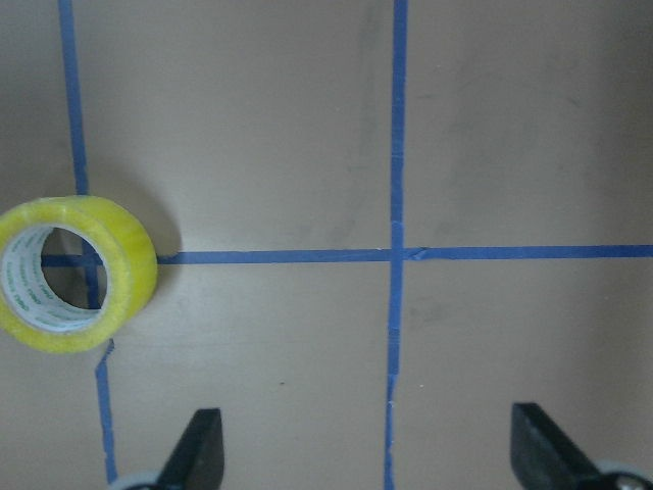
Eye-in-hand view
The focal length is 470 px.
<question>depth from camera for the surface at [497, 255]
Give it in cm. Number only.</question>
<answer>37.5</answer>
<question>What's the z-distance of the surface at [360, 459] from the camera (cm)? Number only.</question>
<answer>41.2</answer>
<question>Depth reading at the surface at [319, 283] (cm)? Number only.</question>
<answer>38.1</answer>
